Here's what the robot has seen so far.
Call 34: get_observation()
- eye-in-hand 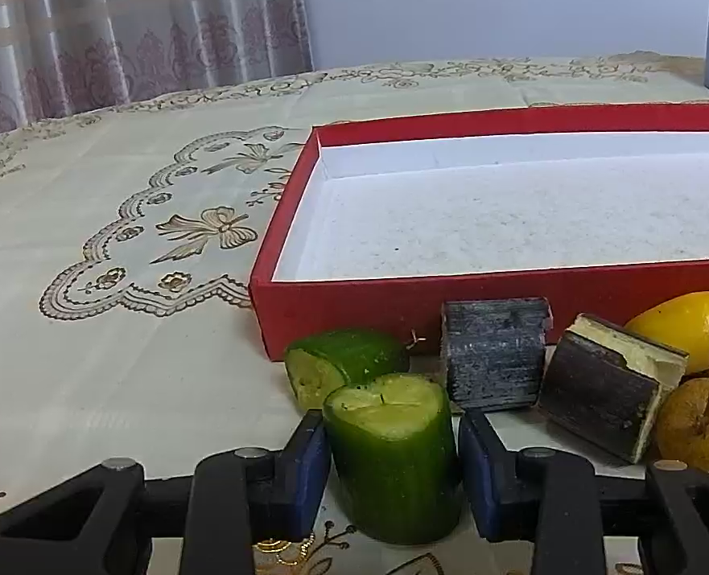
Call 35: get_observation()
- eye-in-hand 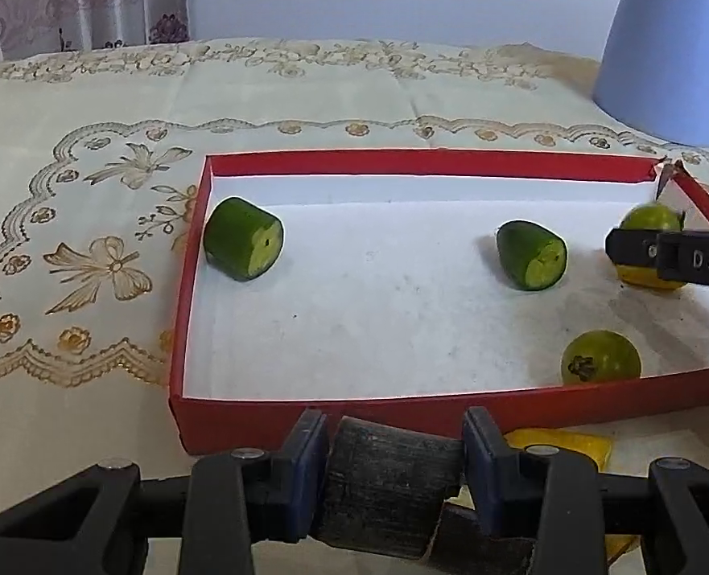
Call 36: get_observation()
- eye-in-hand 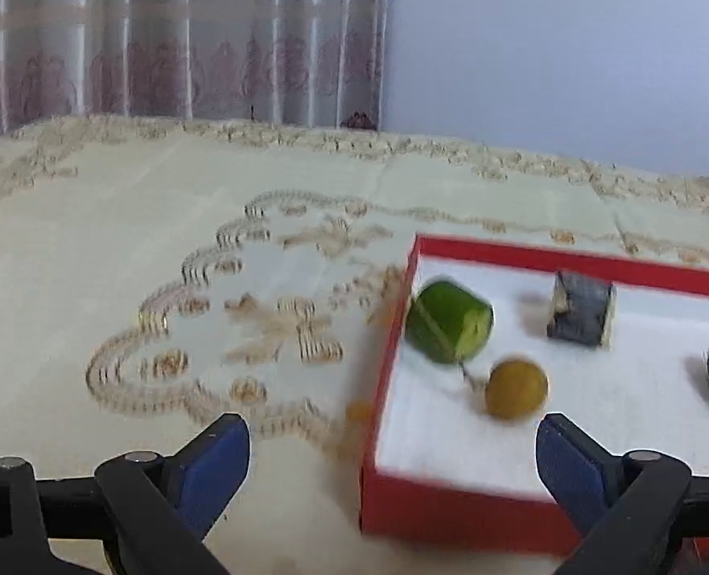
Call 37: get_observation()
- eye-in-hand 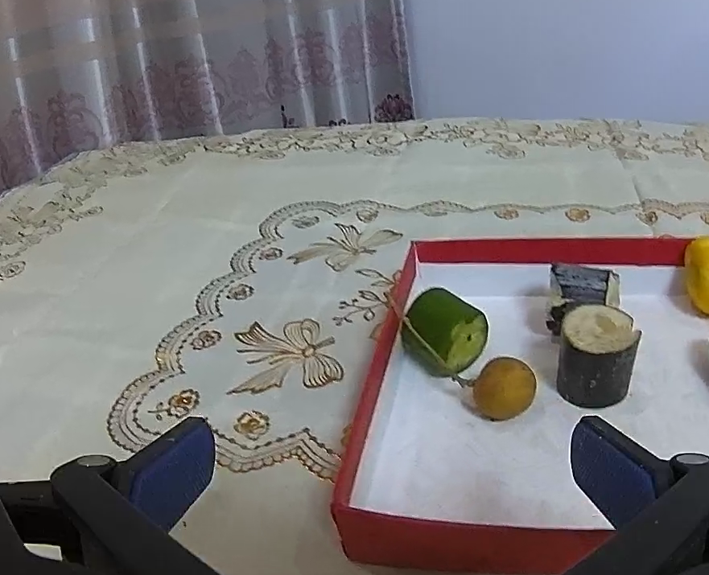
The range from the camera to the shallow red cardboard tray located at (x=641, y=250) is 12.1in.
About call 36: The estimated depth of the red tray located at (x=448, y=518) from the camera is 7.1in.
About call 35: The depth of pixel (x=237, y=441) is 8.6in.
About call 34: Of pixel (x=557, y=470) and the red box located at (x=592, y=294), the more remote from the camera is the red box located at (x=592, y=294).
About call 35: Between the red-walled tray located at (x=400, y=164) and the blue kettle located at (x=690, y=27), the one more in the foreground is the red-walled tray.
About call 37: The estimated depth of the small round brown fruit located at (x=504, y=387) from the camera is 9.5in.
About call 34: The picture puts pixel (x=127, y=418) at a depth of 8.0in.
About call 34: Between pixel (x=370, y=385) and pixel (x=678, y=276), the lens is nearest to pixel (x=370, y=385).
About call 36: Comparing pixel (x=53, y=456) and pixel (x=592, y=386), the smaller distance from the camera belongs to pixel (x=53, y=456).
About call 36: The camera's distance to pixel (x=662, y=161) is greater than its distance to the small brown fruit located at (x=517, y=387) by 33.9in.
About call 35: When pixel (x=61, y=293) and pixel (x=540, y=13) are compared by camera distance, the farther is pixel (x=540, y=13).
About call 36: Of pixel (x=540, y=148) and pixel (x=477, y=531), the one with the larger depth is pixel (x=540, y=148).
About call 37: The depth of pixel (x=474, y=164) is 20.5in.
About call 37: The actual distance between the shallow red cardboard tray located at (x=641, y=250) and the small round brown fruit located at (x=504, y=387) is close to 5.2in.
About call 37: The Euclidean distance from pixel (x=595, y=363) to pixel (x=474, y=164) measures 12.6in.
